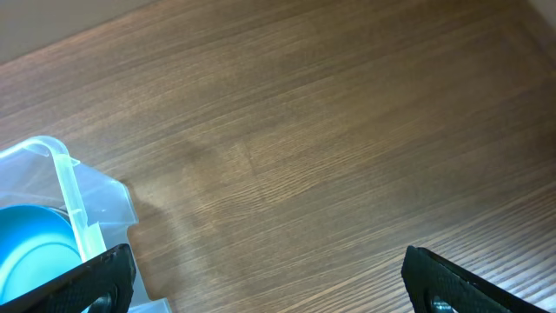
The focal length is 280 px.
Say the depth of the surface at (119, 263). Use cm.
Approximately 8.4 cm.
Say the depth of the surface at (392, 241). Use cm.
Approximately 35.0 cm.
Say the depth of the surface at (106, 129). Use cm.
Approximately 40.9 cm.
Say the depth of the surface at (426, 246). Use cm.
Approximately 34.7 cm.
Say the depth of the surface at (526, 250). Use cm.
Approximately 34.0 cm.
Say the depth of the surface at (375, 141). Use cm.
Approximately 38.5 cm.
